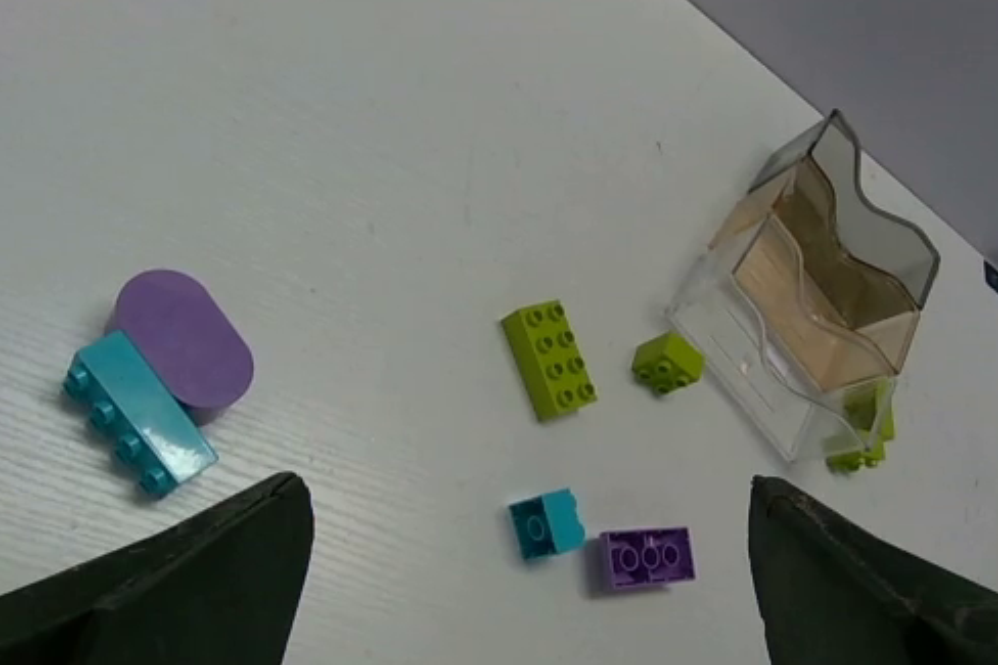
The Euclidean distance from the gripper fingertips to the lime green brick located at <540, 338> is 0.306 metres.
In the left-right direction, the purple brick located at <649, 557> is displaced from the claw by 0.058 metres to the right.
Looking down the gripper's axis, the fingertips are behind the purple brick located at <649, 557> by 0.142 metres.
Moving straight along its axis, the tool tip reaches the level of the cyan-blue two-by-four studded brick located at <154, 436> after 0.104 metres.
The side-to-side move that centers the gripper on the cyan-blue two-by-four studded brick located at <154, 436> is 0.151 metres to the left.
